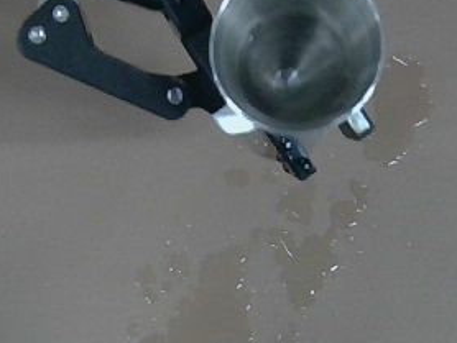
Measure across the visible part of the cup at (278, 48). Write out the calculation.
Physical size ≈ 4.8 cm
Endpoints: (211, 48), (382, 48)
Apparent size = 382 - 211 = 171 px
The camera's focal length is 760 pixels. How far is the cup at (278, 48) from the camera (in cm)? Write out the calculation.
Depth = focal length * physical size / apparent size = 760 * 4.8 / 171 = 21.3 cm
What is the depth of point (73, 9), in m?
0.24
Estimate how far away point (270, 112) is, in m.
0.23
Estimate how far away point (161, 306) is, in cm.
41.8
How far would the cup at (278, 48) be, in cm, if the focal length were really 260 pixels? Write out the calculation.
Depth = focal length * physical size / apparent size = 260 * 4.8 / 171 = 7.3 cm
